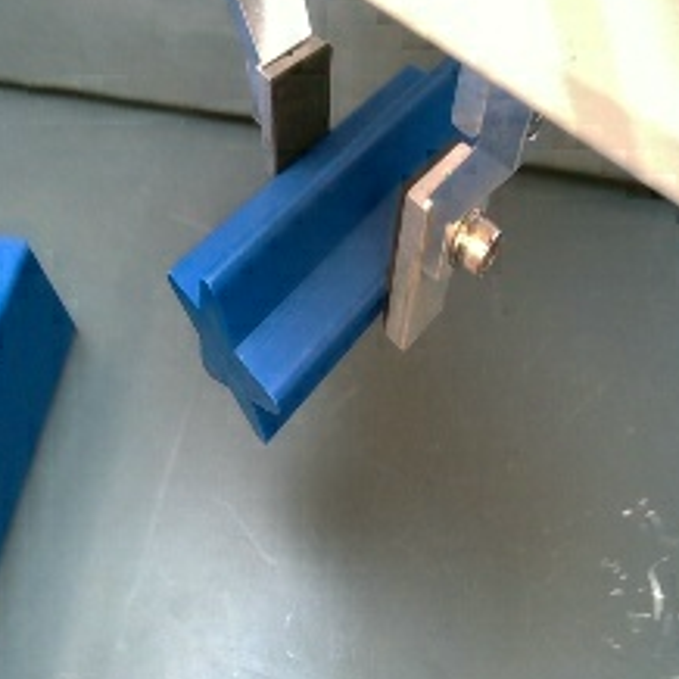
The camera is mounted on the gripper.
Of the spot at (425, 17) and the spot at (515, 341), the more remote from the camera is the spot at (515, 341).
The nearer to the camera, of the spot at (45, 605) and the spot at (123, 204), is the spot at (45, 605).
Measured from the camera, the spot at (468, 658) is 7 inches away.
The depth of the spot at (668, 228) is 11 inches.
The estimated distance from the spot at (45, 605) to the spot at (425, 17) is 8 inches.
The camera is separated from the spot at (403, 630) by 7 inches.
